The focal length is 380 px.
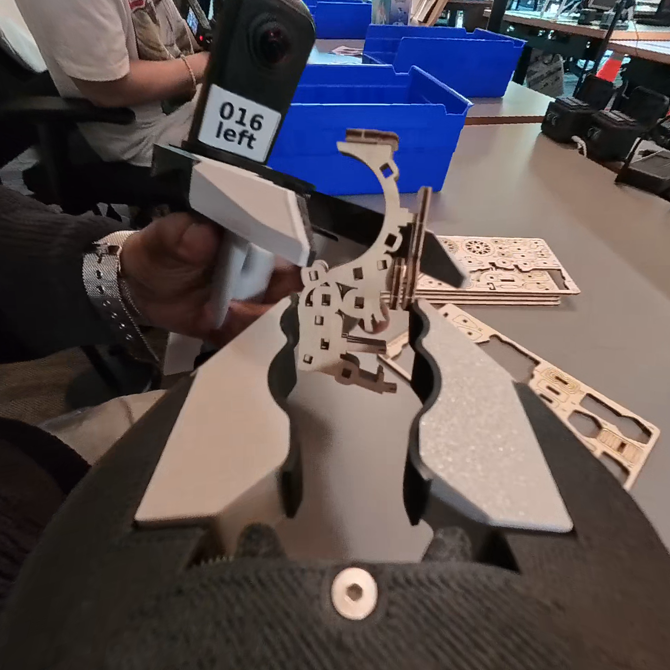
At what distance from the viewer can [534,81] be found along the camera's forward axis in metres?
2.86

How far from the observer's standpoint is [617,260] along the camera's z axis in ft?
1.22

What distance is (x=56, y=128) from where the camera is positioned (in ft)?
2.85

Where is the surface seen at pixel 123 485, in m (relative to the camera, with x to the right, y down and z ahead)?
(-0.037, 0.027, 0.070)

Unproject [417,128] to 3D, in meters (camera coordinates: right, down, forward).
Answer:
(0.093, -0.227, 0.409)

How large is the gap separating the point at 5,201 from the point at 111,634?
307 millimetres

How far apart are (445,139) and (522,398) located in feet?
1.38

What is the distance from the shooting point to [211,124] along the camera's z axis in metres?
0.21

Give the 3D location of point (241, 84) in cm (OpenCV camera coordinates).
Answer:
(-4.7, -13.0, 19.9)

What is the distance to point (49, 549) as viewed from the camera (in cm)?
6.1

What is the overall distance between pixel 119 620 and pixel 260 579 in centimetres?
1.7

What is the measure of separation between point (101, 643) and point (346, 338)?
10.2 centimetres

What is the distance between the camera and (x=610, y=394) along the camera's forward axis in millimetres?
251

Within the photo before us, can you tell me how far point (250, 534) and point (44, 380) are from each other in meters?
1.30

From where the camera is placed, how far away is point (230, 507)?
0.215 feet

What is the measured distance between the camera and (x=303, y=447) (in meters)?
0.23

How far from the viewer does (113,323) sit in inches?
10.39
